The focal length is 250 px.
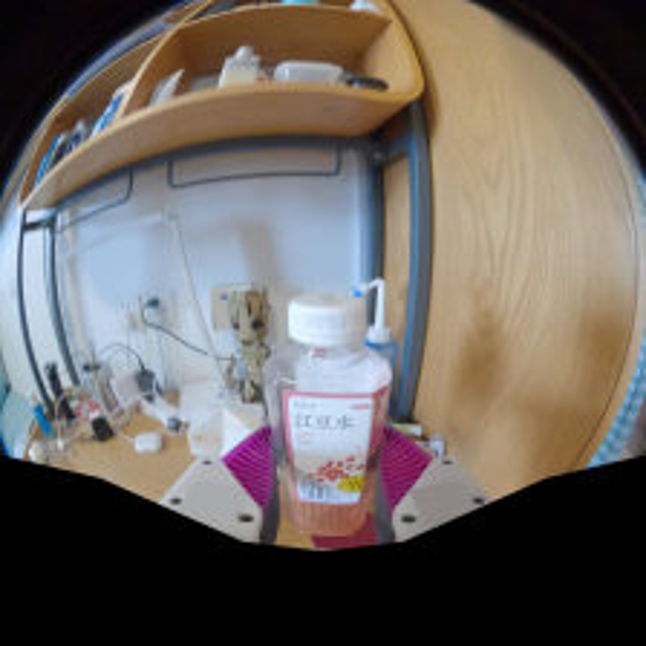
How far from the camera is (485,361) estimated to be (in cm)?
24.5

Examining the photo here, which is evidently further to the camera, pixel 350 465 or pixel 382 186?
pixel 382 186

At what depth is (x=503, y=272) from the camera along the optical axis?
209 mm

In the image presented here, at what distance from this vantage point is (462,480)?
0.075 m

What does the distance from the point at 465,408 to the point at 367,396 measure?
0.262 meters

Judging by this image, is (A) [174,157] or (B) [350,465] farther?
(A) [174,157]

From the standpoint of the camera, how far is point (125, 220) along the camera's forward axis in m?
0.389

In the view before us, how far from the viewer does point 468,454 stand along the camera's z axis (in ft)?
0.865

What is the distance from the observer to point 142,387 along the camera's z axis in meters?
0.406

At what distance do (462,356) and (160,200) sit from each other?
61.4 centimetres

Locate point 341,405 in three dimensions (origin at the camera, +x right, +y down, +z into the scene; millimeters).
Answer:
(7, 33, 98)

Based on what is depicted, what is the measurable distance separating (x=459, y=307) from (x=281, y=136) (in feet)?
1.188

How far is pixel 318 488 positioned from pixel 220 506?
2.43 inches

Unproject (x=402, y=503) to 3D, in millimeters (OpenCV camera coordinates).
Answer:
(28, 65, 70)

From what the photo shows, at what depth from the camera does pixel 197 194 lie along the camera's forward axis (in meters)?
0.418

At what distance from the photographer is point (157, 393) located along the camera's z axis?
1.349 ft

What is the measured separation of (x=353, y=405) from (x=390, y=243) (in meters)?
0.417

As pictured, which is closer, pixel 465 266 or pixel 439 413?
pixel 465 266

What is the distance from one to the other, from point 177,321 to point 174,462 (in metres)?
0.297

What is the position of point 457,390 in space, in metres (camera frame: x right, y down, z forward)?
(0.180, 0.093, 0.299)

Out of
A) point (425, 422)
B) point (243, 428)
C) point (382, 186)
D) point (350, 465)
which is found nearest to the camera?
point (350, 465)

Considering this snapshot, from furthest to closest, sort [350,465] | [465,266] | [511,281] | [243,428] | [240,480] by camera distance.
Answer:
[243,428], [465,266], [511,281], [350,465], [240,480]

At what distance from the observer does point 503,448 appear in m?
0.204
